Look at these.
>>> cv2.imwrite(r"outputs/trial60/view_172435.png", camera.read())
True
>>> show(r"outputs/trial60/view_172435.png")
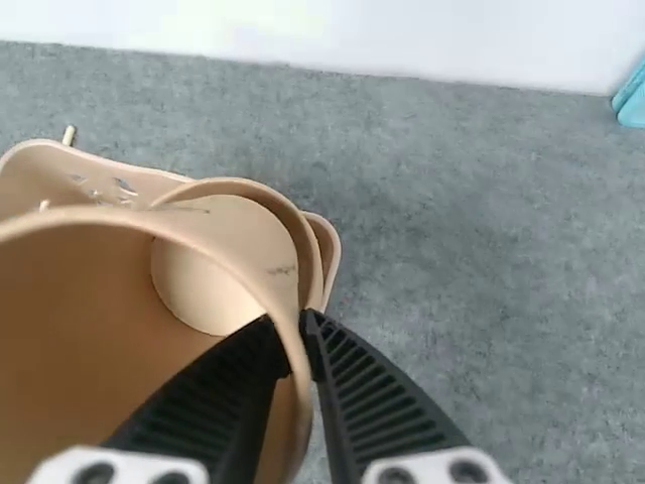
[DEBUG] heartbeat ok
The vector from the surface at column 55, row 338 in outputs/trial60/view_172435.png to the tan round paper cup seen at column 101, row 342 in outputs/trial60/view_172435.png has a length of 1.7 cm.
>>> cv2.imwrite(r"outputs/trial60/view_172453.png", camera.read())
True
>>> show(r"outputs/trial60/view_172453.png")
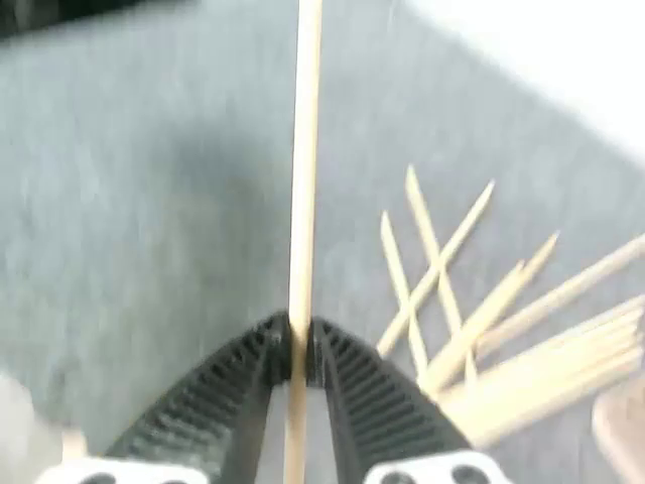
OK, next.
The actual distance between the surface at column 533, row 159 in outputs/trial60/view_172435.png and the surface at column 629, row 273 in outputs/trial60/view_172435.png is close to 12.0 cm.
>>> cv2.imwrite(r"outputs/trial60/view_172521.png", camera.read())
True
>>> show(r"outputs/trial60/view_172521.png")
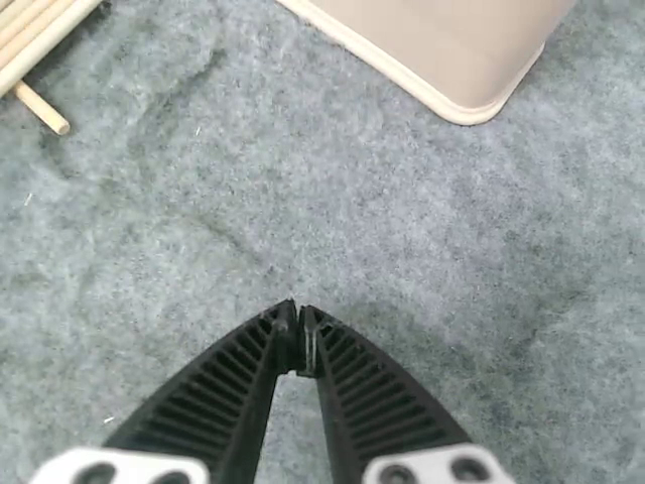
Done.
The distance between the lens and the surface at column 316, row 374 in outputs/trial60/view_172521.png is 11.4 cm.
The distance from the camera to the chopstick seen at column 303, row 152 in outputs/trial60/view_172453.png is 12.8 cm.
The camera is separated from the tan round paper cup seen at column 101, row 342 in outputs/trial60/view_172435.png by 15.5 cm.
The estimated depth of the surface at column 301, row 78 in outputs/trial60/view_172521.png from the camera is 18.6 cm.
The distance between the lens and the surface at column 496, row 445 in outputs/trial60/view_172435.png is 31.1 cm.
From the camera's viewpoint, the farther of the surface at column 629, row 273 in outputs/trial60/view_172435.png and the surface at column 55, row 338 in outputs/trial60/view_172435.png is the surface at column 629, row 273 in outputs/trial60/view_172435.png.
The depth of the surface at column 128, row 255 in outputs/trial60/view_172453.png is 31.9 cm.
